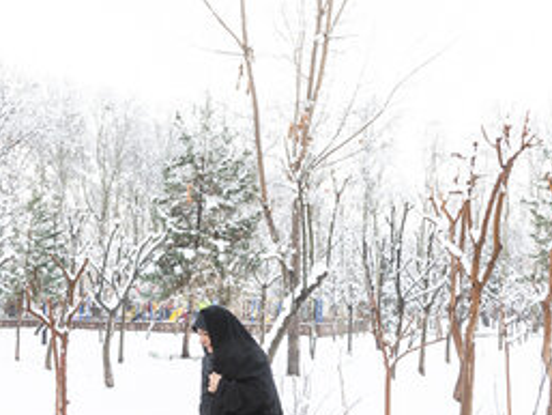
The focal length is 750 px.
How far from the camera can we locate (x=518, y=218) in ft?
194

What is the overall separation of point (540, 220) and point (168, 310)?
17.9 m

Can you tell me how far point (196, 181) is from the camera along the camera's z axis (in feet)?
101

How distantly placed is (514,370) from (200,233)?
44.8 ft

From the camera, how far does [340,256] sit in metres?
41.0

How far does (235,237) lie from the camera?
100ft

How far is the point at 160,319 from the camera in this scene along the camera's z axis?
39367mm

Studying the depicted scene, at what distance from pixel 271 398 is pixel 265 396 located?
0.07 metres

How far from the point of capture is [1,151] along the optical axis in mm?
20683

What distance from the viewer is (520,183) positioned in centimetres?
4258

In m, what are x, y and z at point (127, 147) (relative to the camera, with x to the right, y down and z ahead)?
(-8.38, -3.29, 42.70)

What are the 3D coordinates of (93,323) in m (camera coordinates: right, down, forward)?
(-10.48, 6.70, 42.27)

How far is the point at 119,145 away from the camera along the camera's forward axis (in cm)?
4185

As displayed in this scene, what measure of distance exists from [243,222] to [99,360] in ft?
25.8

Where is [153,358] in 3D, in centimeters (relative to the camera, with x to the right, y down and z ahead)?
(-500, 616, 2996)

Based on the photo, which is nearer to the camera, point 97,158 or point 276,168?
point 276,168

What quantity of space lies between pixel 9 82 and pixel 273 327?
55.9 ft

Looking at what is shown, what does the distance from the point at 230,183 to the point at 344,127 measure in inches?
858

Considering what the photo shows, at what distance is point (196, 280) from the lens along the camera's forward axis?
28.7 metres
